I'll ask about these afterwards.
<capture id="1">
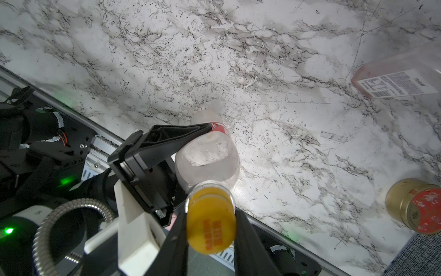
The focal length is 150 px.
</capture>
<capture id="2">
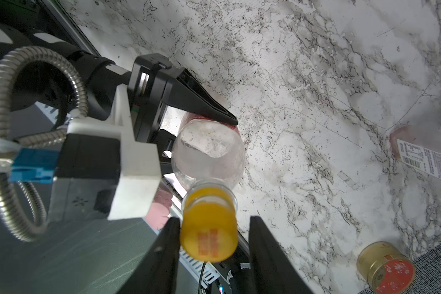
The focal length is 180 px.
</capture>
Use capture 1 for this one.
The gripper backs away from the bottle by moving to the left.
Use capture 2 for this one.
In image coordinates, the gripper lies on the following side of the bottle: left.
